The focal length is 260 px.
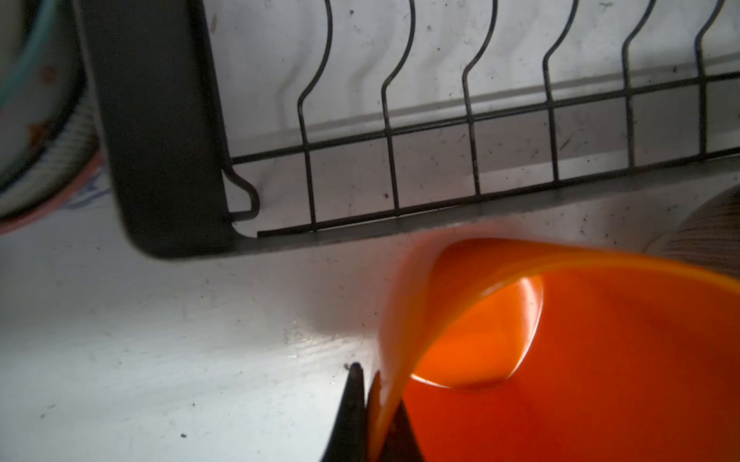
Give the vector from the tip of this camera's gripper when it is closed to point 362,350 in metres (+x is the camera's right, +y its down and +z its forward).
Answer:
(-0.002, 0.014, 0.050)

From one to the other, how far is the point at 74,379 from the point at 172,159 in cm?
14.8

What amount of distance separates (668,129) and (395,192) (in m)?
0.14

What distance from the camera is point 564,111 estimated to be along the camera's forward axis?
0.13 m

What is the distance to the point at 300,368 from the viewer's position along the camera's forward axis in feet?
0.47

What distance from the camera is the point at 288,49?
0.12 meters

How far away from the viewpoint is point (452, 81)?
12.6 centimetres

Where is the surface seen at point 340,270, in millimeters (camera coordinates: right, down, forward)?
(-15, 22, 138)

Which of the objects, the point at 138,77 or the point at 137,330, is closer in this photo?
the point at 138,77

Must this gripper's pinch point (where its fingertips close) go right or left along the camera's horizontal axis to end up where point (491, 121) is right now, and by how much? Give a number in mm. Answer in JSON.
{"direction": "right", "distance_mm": 61}

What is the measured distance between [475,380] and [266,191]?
144 mm

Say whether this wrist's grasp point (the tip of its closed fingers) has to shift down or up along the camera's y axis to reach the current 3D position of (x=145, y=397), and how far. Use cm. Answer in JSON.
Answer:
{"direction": "down", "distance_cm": 3.6}

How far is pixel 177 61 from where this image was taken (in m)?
0.09

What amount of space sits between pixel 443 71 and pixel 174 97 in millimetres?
111

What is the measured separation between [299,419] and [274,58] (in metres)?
0.18

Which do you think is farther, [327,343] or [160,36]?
[327,343]

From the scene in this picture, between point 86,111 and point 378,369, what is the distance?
10.8 centimetres

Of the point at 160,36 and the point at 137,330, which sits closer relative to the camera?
the point at 160,36

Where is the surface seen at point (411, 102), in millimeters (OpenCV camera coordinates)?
(21, -55, 126)

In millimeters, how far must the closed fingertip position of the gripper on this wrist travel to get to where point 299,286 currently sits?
61

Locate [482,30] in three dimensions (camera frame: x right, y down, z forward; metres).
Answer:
(0.055, -0.088, 0.125)

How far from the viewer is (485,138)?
5.07 inches

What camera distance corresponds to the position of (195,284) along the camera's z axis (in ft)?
0.45

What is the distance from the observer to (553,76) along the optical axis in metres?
0.13

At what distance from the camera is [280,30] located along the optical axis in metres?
0.12
